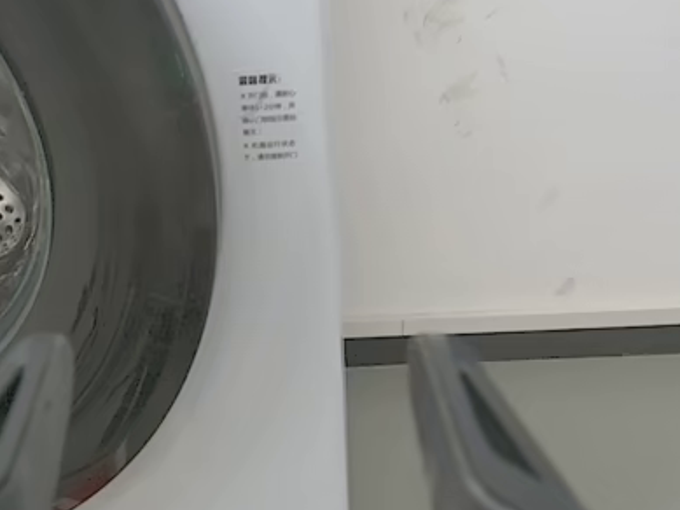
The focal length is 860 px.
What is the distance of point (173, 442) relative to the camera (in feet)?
1.789

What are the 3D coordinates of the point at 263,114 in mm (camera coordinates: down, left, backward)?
(-75, 43, -464)

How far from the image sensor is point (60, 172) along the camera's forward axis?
0.454 m

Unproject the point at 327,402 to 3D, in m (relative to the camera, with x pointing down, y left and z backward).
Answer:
(0.091, 0.009, -0.536)

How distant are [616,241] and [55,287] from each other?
837 millimetres

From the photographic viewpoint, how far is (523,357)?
120.8cm

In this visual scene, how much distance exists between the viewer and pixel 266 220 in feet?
1.598

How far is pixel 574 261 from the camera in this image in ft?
3.806

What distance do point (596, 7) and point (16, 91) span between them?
751 millimetres

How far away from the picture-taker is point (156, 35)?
405mm

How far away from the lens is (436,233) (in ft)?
3.762

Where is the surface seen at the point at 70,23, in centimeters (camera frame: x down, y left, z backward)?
(-11.2, 13.0, -40.9)

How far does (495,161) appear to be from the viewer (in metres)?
1.111

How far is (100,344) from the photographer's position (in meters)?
0.476

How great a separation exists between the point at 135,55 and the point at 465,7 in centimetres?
70.0
